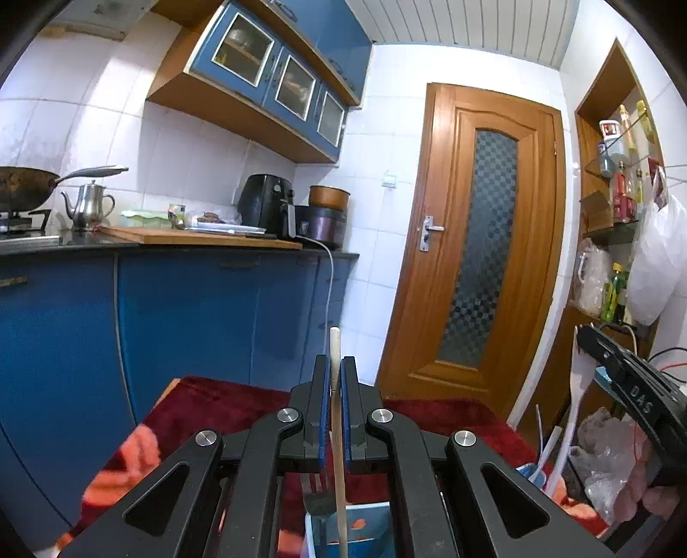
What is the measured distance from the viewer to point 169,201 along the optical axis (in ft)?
2.892

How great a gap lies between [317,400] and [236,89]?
1.012m

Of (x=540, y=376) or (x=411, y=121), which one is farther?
(x=411, y=121)

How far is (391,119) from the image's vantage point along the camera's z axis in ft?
4.264

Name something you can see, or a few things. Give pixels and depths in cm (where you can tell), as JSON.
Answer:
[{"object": "metal fork", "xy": [317, 494], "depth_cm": 10.9}, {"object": "light blue bin", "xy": [360, 528]}, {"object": "wooden door", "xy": [481, 258], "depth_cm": 117.7}, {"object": "white utensil", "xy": [577, 399]}, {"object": "dark red patterned cloth", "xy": [232, 408], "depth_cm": 31.8}, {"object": "thin wooden chopstick", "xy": [337, 451]}]

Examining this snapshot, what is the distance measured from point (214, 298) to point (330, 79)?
125.3 centimetres

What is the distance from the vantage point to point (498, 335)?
3.891ft

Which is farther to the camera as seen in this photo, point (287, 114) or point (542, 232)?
point (542, 232)

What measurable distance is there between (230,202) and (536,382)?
1845 millimetres

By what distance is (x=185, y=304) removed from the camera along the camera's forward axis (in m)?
0.569

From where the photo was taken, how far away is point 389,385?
1401 mm

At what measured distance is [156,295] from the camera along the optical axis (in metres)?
0.488

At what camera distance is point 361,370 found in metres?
1.556

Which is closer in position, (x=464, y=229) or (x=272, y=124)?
(x=272, y=124)

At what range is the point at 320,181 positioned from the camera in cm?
153.2

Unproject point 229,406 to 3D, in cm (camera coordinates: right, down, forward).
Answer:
(-14.9, 15.5, 32.0)

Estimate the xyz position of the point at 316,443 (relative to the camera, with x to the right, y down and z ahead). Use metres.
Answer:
(-0.007, 0.045, 0.071)

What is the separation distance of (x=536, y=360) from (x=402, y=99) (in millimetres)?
1678
